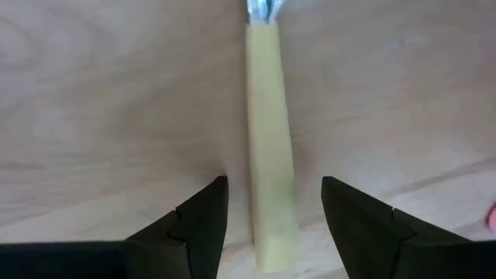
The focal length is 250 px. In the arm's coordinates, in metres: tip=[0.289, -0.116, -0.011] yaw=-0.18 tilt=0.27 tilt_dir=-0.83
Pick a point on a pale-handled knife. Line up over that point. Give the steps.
Pale-handled knife: pixel (270, 178)
Going straight down, the gripper lands at: (273, 185)
Offset right in the image ≈ -0.002 m
Offset up in the image ≈ 0.007 m
Image right, in the arm's axes = (cos(yaw), sin(yaw)) = (cos(-0.18), sin(-0.18)) = (0.984, -0.179)
Image up, in the arm's axes = (-sin(yaw), cos(yaw)) = (0.179, 0.984)
Move = offset right · image right + offset up · image up = -0.002 · (0.984, -0.179) + 0.007 · (0.179, 0.984) = (-0.001, 0.007) m
Goal = tip + move = (0.289, -0.116) + (-0.001, 0.007) = (0.288, -0.109) m
Distance to move = √((-0.001)² + 0.007²) = 0.007 m
Lined up before the move (within 0.02 m)? 0.007 < 0.02, so yes
